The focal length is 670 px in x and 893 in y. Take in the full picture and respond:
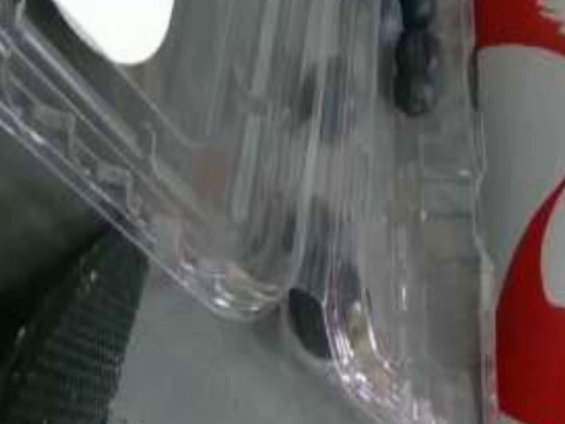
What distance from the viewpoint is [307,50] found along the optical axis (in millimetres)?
174

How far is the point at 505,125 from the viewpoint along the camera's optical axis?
35.7cm

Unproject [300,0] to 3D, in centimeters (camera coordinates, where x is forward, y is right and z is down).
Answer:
(17.6, 0.5, -4.2)

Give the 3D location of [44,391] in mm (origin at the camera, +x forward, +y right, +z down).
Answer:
(85, -28, 16)

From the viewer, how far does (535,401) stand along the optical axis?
11.30 inches

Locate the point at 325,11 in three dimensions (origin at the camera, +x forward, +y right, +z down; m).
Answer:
(0.183, 0.012, -0.041)

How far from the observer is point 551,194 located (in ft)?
1.042

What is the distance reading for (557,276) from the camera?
30.0cm

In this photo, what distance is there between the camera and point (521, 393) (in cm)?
29.3

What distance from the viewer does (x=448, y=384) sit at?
22.9cm

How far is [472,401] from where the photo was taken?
24.3 centimetres

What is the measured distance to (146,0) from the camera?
12.4cm
